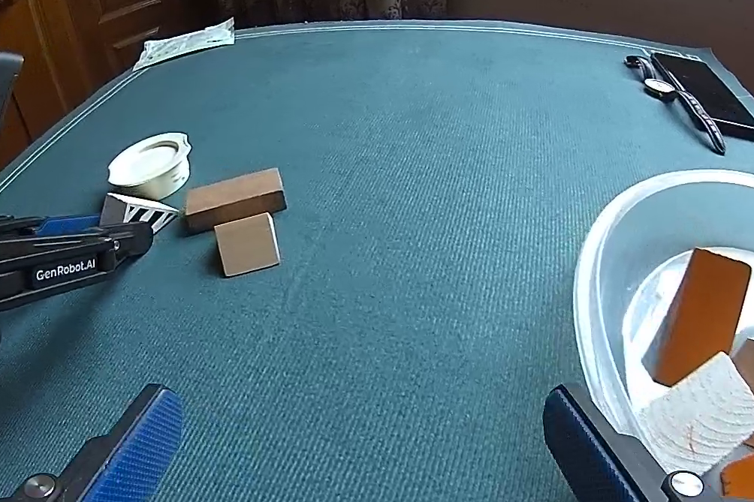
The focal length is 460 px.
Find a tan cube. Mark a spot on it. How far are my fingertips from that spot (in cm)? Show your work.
Where the fingertips would meet: pixel (369, 384), depth ~ 12.9 cm
Tan cube: pixel (248, 244), depth ~ 23.2 cm
Forward = object depth - fingertip depth = 23.2 - 12.9 = 10.3 cm
Right of the fingertips ~ -6.1 cm
Down from the fingertips ~ -4.3 cm
Straight-line distance = sqrt(forward**2 + right**2 + down**2) = sqrt(10.3**2 + (-6.1)**2 + (-4.3)**2) = 12.7 cm
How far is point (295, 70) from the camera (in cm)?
43.8
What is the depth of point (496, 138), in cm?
30.3
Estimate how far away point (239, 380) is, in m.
0.18
